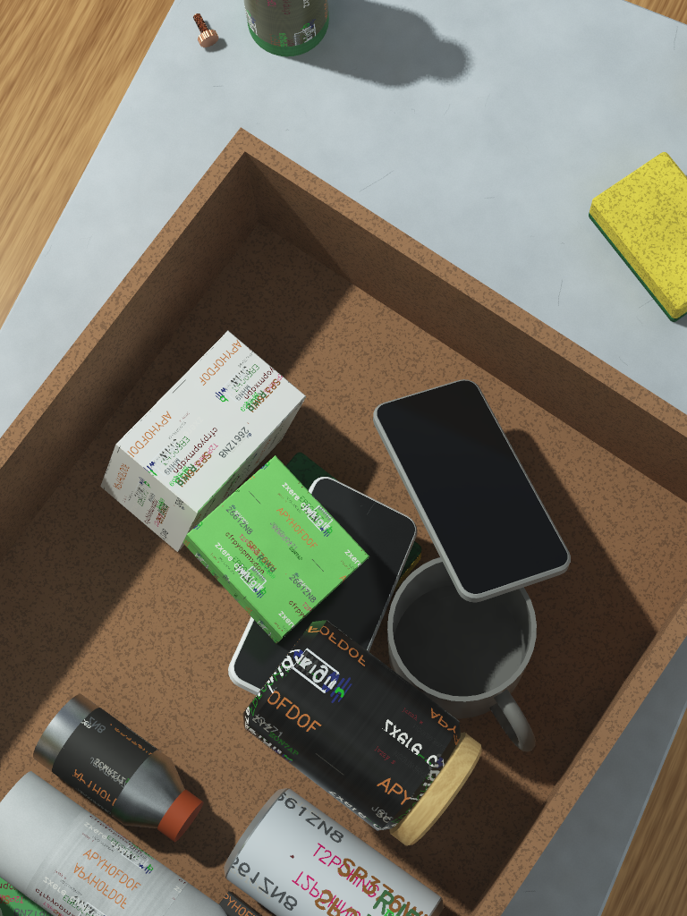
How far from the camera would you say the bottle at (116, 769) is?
about 110 centimetres
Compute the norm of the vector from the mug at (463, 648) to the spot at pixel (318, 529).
about 14 centimetres
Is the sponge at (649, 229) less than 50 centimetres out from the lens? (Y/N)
N
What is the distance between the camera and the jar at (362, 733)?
about 100 centimetres
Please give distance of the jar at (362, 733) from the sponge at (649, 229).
about 42 centimetres
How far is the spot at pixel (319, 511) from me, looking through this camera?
about 108 centimetres
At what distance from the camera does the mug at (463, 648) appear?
about 116 centimetres
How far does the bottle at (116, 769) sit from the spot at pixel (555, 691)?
about 28 centimetres
